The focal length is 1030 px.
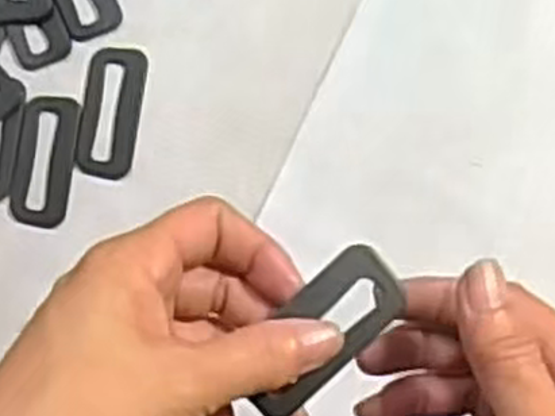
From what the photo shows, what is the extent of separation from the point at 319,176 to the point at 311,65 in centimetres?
5.1

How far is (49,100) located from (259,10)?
10.6cm

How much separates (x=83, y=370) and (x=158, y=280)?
0.04 metres

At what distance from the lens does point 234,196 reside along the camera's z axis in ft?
1.53

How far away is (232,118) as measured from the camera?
471mm

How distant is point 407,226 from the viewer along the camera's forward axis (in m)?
0.46

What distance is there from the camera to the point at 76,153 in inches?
18.49

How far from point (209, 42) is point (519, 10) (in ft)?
0.46

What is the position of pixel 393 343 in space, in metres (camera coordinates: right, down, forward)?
(0.038, 0.045, 0.338)

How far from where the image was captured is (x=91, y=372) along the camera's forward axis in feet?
0.88

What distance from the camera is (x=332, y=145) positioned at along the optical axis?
47.0cm

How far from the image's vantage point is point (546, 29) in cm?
47.5

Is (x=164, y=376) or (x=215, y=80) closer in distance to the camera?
(x=164, y=376)

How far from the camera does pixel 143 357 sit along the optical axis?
0.27 m

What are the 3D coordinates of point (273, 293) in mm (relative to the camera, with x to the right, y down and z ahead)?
(-1, 27, 321)

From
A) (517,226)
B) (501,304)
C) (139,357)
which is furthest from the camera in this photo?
(517,226)

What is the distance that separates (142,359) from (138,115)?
8.62 inches

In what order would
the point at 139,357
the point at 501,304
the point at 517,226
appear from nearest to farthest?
the point at 139,357 → the point at 501,304 → the point at 517,226

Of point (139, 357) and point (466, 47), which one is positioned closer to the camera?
point (139, 357)

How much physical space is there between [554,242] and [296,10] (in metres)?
0.15

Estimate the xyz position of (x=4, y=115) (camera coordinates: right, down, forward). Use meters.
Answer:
(-0.127, -0.043, 0.472)

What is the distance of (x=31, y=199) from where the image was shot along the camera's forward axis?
468mm

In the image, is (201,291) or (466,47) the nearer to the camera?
(201,291)
